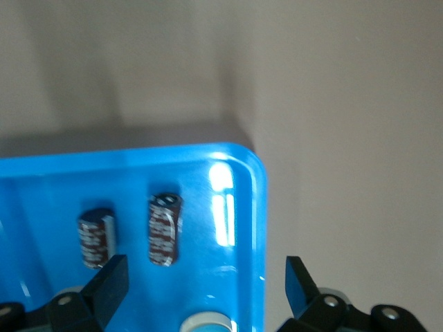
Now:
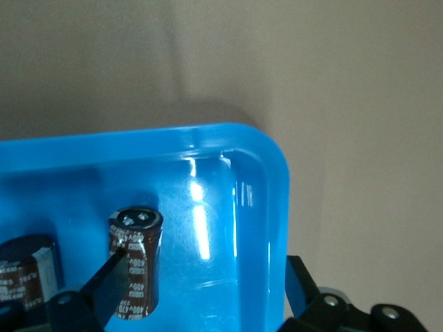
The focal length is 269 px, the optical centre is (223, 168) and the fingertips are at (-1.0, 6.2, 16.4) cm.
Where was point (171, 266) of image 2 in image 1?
[188, 235]
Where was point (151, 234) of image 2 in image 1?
[176, 211]
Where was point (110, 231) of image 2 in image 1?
[150, 207]
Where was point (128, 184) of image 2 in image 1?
[160, 178]
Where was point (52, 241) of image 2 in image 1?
[112, 212]
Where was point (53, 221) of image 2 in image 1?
[112, 200]
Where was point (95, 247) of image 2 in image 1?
[139, 218]
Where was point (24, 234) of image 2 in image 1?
[95, 207]
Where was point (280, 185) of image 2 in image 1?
[262, 188]
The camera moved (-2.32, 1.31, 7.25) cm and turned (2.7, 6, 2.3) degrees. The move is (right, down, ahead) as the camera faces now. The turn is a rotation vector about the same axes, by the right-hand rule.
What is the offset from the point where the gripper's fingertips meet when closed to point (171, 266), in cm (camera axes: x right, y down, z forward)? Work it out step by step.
In image 1: (188, 235)
Lens distortion: small
With the camera's turn undone = (188, 235) rotated by (-2.7, -6, -2.3) degrees = (161, 252)
Disparity in y = 252 − 266 = -14 px
Pixels from centre = 252 − 168 = 84 px
Depth = (focal length × move down − pixels from centre × move ahead) ÷ disparity = (269 × 1.31 − 84 × 7.25) ÷ (-14) = (352.39 − 609) ÷ (-14) = -256.61 ÷ (-14) = 18.3 cm
Right of the camera = (x − centre x) × depth ÷ focal length = (171 − 223) × 18.3 ÷ 269 = -3.5 cm
Down from the camera = (y − centre y) × depth ÷ focal length = (266 − 168) × 18.3 ÷ 269 = 6.7 cm
From the fingertips = (right, down, depth) − fingertips = (-3.5, 6.7, 18.3) − (-1.0, 6.2, 16.4) = (-2.5, 0.5, 1.9) cm
Between the fingers? no
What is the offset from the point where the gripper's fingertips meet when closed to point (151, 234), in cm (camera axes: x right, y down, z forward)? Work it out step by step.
In image 1: (176, 211)
Lens distortion: small
With the camera's turn undone = (176, 211) rotated by (-2.7, -6, -2.3) degrees = (148, 228)
Disparity in y = 228 − 234 = -6 px, too small to triangulate
Depth by eye ≈ 14.5 cm
Right of the camera = (x − centre x) × depth ÷ focal length = (151 − 223) × 14.5 ÷ 269 = -3.9 cm
Down from the camera = (y − centre y) × depth ÷ focal length = (234 − 168) × 14.5 ÷ 269 = 3.6 cm
From the fingertips = (right, down, depth) − fingertips = (-3.9, 3.6, 14.5) − (-1.0, 6.2, 16.4) = (-2.9, -2.6, -1.9) cm
Between the fingers? no
